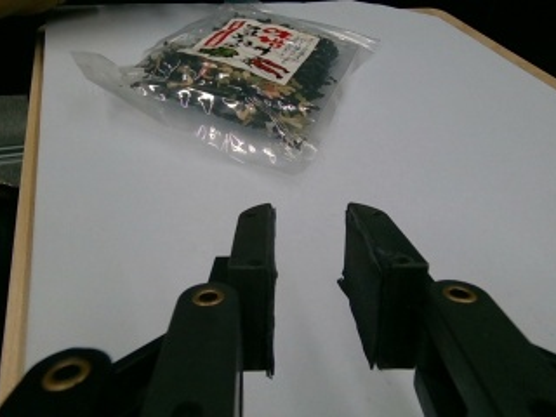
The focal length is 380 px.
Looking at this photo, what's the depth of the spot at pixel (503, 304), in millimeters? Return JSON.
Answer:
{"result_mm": 212}
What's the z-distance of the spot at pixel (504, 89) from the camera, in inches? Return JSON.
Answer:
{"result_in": 15.8}
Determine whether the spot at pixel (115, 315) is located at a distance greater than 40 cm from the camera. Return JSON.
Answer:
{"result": false}
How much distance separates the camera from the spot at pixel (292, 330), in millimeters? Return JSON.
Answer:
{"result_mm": 189}
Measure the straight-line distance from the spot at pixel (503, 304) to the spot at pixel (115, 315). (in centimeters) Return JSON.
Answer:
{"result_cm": 20.9}
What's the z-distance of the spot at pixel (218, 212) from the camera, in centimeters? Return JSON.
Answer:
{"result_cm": 23.9}
